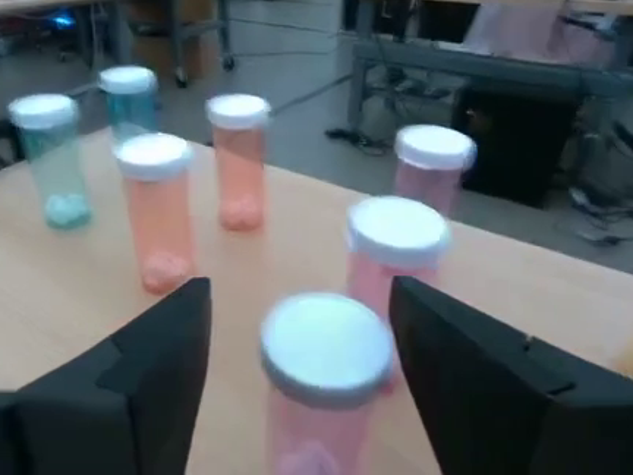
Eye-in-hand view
In the wrist view, how should the gripper be shifted to sit in line with the pink white-capped bottle @ (328, 377)?
Needs 0.4 cm right and 0.7 cm down to point at the pink white-capped bottle @ (328, 377).
Can you tell how far the pink white-capped bottle @ (328, 377) is from the camera?
The depth is 9.2 cm.
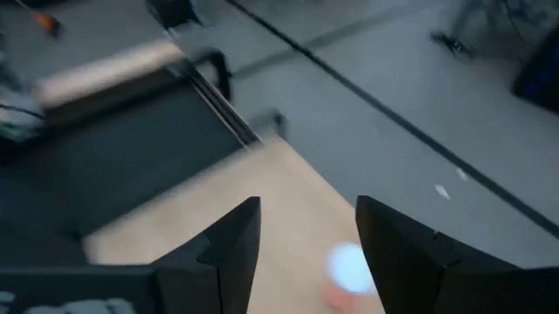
In the wrist view, how should the gripper be shifted to sit in line with the pink medicine bottle @ (348, 270)?
Needs 2.7 cm right and 5.8 cm down to point at the pink medicine bottle @ (348, 270).
Can you tell how far the pink medicine bottle @ (348, 270) is from the camera?
The depth is 15.7 cm.
